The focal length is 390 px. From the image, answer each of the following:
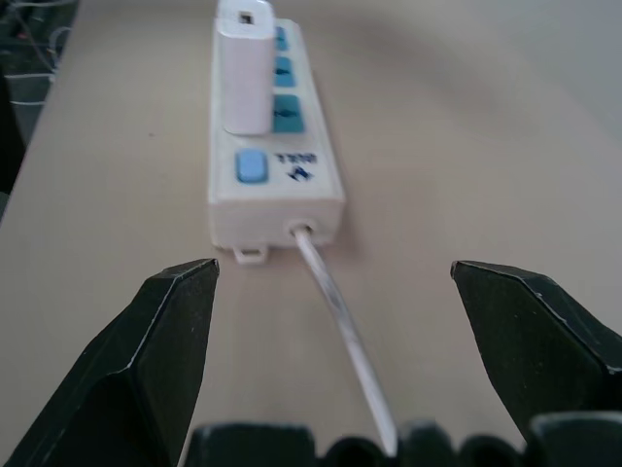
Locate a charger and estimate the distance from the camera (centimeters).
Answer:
(244, 66), 16.3 centimeters

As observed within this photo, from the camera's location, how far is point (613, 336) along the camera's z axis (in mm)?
64

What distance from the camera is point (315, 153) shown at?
0.188 metres

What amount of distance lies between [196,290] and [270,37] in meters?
0.119

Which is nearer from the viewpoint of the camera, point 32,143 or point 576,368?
point 576,368

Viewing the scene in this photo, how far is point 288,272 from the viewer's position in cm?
18.5

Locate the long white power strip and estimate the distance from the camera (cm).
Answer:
(277, 190), 16.8 cm

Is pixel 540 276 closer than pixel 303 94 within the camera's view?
Yes

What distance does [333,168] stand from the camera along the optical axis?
0.184 m

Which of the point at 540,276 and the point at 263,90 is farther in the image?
the point at 263,90

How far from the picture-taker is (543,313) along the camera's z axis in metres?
0.068

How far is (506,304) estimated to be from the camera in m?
0.078

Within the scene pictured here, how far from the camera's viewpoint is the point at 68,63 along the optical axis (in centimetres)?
26.2

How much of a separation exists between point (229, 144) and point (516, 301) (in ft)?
0.471

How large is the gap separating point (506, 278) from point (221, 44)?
0.460 feet

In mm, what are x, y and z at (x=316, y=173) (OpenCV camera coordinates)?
(5, -28, 179)

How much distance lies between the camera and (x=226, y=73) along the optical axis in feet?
0.540

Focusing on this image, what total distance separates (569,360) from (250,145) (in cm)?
15.3

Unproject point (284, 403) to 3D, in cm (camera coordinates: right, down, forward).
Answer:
(-0.7, 5.7, 12.7)
